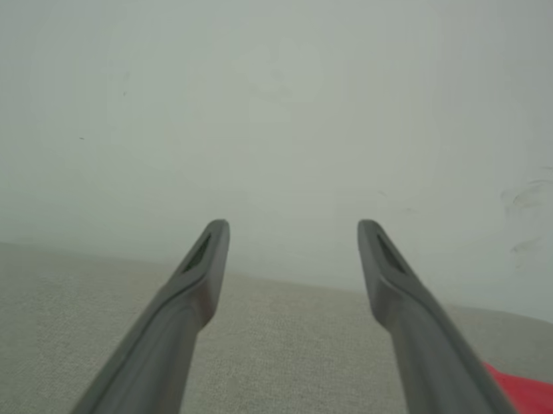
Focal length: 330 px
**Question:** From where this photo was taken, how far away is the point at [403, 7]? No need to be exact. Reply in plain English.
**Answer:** It's 19 in away.

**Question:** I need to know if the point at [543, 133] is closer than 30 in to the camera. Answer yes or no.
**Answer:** yes

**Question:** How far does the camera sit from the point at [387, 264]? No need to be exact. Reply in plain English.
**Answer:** Depth: 3 in.

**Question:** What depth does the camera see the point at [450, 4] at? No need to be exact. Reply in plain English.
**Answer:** Estimated at 19 in.

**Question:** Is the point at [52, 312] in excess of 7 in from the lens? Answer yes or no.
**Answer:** yes

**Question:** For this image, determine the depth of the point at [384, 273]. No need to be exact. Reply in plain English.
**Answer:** Close to 3 in.

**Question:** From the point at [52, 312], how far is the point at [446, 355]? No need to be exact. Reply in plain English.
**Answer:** About 18 in.

